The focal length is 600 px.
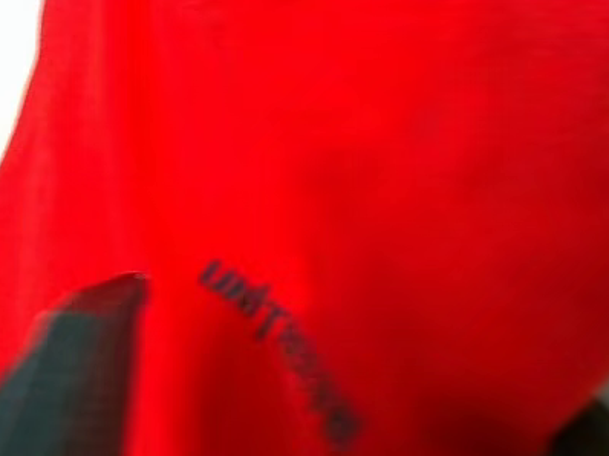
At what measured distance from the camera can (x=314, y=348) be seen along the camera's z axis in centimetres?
9.2

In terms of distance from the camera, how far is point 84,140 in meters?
0.16

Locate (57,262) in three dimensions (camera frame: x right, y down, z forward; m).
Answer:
(-0.068, 0.010, 0.159)

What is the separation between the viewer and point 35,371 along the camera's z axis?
0.219ft

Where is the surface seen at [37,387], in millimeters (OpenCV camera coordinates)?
(-30, 18, 64)

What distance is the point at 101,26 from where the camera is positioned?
15.8 centimetres

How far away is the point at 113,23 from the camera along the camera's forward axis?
155mm

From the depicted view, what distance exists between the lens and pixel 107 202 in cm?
14.5

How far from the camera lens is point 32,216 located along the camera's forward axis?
173 millimetres

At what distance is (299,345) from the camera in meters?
0.09

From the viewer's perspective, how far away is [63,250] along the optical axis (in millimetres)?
158
